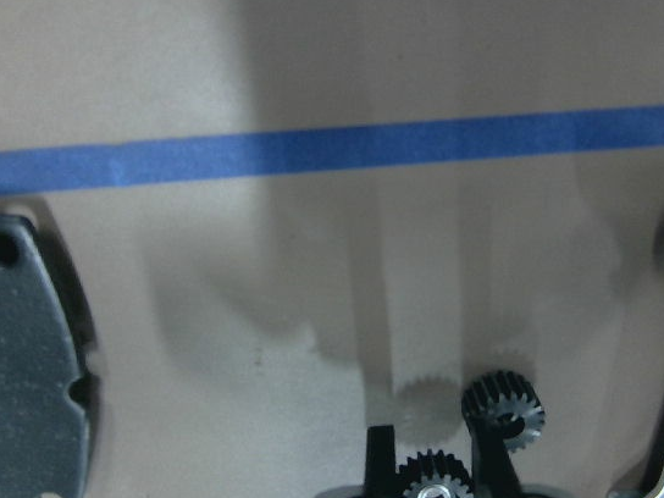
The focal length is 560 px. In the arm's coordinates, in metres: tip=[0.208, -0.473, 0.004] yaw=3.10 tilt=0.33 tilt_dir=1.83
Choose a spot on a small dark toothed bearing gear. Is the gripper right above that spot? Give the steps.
Small dark toothed bearing gear: at (501, 397)
Going straight down, the gripper lands at: (432, 461)
Error right in the image ≈ 0.017 m
Error up in the image ≈ 0.024 m
Image right, in the arm's axes = (cos(yaw), sin(yaw)) = (cos(3.10), sin(3.10)) = (-0.999, 0.042)
Image up, in the arm's axes = (-sin(yaw), cos(yaw)) = (-0.042, -0.999)
Move = error right × image right + error up × image up = 0.017 × (-0.999, 0.042) + 0.024 × (-0.042, -0.999) = (-0.018, -0.023) m
New position = tip + move = (0.208, -0.473) + (-0.018, -0.023) = (0.190, -0.496) m
Length of the move = √((-0.018)² + (-0.023)²) = 0.029 m
Lined up (within 0.02 m)? 0.029 ≥ 0.02, so no
